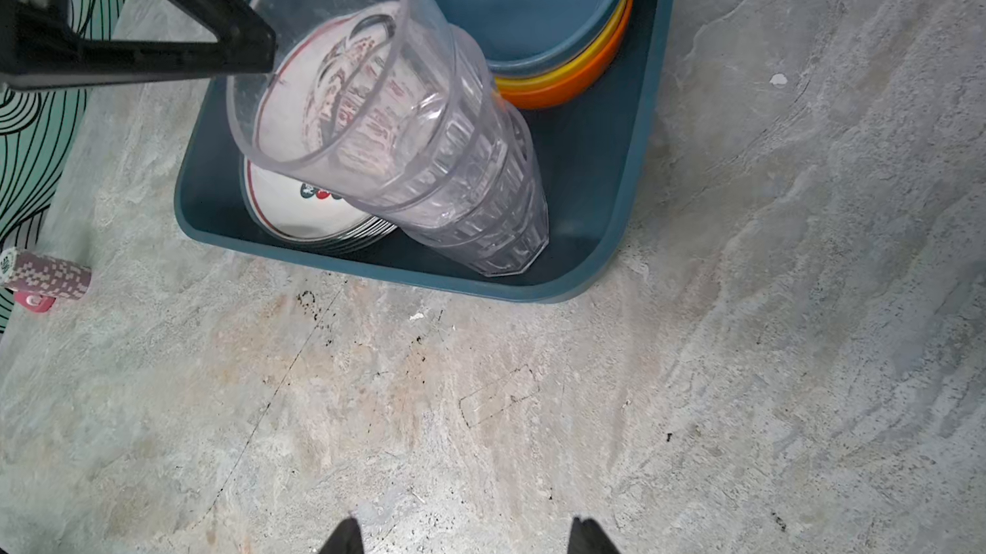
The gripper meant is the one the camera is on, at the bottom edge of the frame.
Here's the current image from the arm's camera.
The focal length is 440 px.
To point right at the dark teal plastic bin located at (587, 189), I need to shift 8.6 centimeters to the right and 1.1 centimeters up.
The remaining forward travel before the fingers are even with the dark teal plastic bin located at (587, 189) is 23.0 centimeters.
